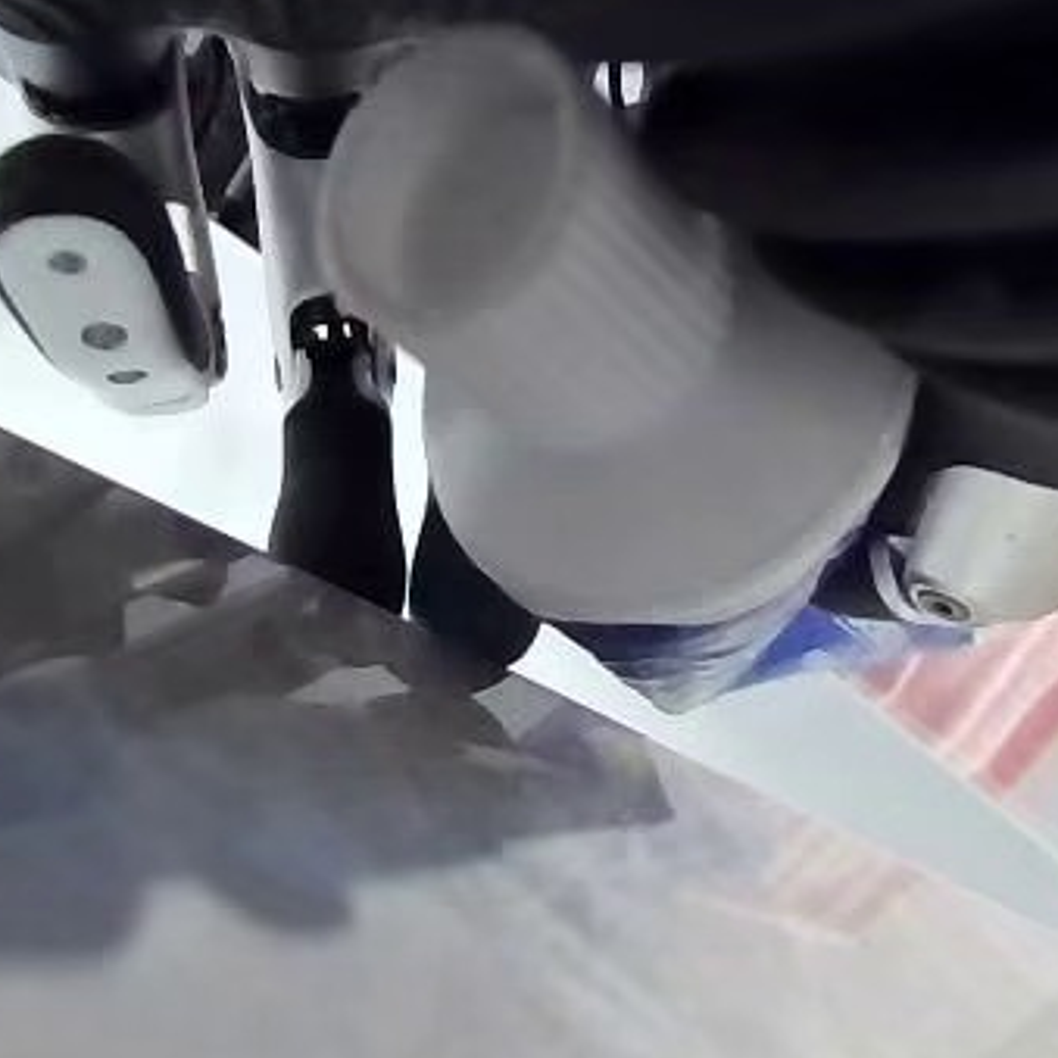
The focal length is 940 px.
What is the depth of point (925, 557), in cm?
8.9
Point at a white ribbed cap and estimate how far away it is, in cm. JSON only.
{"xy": [497, 232], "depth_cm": 6.0}
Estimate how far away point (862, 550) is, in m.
0.093
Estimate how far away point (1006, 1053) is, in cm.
14.9
